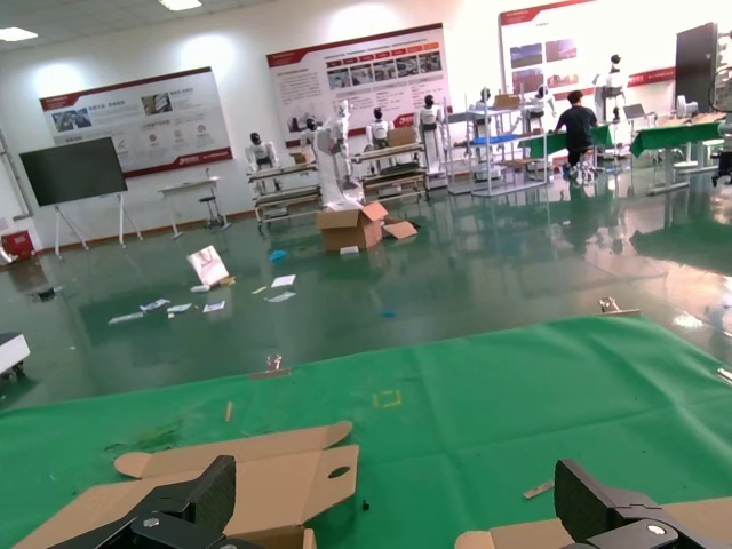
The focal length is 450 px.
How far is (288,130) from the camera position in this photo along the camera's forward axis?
6.130 m

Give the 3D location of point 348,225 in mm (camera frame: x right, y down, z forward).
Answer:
(-199, -506, 4424)

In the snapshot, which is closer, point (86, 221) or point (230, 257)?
point (230, 257)

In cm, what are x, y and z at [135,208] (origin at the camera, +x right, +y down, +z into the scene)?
(-332.0, -97.8, 634.7)

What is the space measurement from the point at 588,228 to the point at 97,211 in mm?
6262

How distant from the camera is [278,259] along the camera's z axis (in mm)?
4728

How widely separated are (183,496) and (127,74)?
22.837ft

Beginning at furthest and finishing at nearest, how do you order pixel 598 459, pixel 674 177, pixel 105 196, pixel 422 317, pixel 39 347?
1. pixel 105 196
2. pixel 674 177
3. pixel 39 347
4. pixel 422 317
5. pixel 598 459

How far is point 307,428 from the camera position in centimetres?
60.5

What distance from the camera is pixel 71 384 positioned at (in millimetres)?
2718

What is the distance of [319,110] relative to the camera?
20.156ft

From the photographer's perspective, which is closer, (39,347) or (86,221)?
(39,347)

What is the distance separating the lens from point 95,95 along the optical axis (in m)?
5.784

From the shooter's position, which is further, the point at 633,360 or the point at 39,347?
the point at 39,347

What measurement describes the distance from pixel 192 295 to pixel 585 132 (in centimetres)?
497.3

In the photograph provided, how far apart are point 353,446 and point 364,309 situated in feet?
8.483

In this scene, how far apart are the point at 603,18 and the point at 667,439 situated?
22.645 ft

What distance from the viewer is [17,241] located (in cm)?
601.4

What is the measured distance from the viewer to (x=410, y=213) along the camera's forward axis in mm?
5723

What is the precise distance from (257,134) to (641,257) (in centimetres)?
486.4

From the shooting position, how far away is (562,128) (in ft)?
18.853

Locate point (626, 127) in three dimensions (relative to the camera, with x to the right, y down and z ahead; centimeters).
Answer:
(337.9, -196.5, 582.0)

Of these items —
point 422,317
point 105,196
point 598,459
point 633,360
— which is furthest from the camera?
point 105,196
